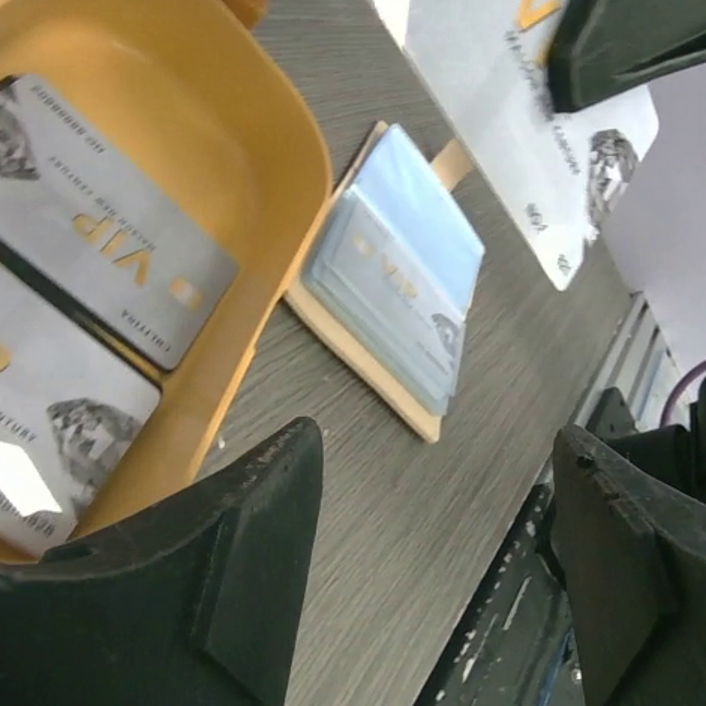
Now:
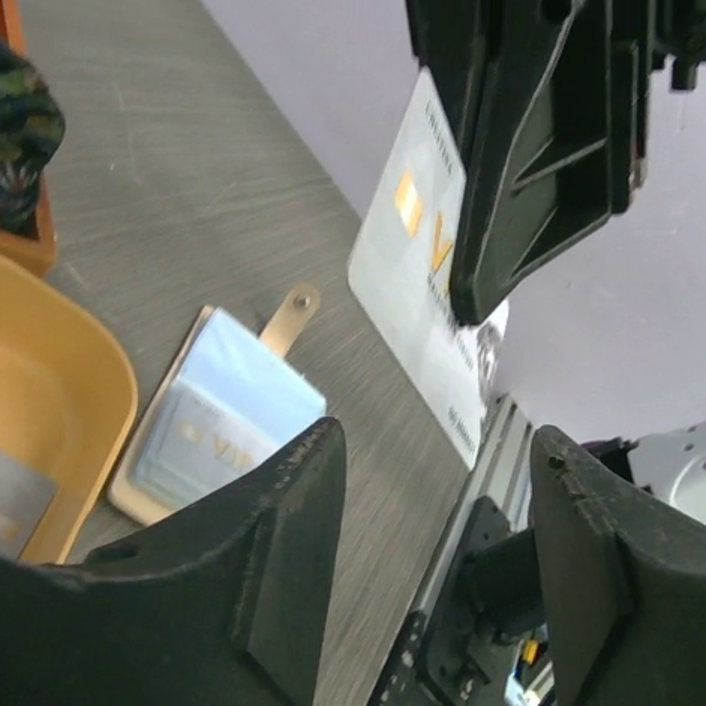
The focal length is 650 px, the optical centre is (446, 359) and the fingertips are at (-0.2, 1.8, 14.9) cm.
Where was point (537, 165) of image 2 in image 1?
out of view
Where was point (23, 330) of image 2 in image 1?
[220, 89]
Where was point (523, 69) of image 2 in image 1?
out of view
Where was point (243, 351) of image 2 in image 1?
[414, 176]
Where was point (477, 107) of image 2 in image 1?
out of view
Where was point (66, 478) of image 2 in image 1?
[247, 261]
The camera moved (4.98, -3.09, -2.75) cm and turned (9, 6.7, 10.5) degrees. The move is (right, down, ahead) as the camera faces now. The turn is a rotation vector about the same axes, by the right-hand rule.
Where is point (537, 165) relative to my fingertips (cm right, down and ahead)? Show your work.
Same point in image 1: out of view, so can't triangulate
Depth: about 17.4 cm
Right of the camera = (x - centre x) * depth / focal length = (537 - 446) * 17.4 / 650 = 2.4 cm
Down from the camera = (y - centre y) * depth / focal length = (165 - 359) * 17.4 / 650 = -5.2 cm
From the fingertips = (right, down, depth) - fingertips = (2.4, -5.2, 17.4) - (-0.2, 1.8, 14.9) = (2.6, -7.0, 2.5) cm
Between the fingers? no
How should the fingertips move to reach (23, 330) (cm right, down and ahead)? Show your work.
Same point in image 1: (220, 89)
Lens distortion: small
Corrected for the turn = (220, 89) rotated by (-9, -6.7, -10.5) degrees = (107, 243)
Disparity in y = 243 - 330 = -87 px
Pixels from centre = 243 - 359 = -116 px
Depth = (focal length * move down - pixels from centre * move ahead) / disparity = (650 * (-3.09) - (-116) * (-2.75)) / (-87) = (-2008.5 - 319) / (-87) = -2327.5 / (-87) = 26.8 cm
Right of the camera: about -17.7 cm
Down from the camera: about -1.2 cm
From the fingertips = (right, down, depth) - fingertips = (-17.7, -1.2, 26.8) - (-0.2, 1.8, 14.9) = (-17.5, -3.0, 11.9) cm
Between the fingers? no
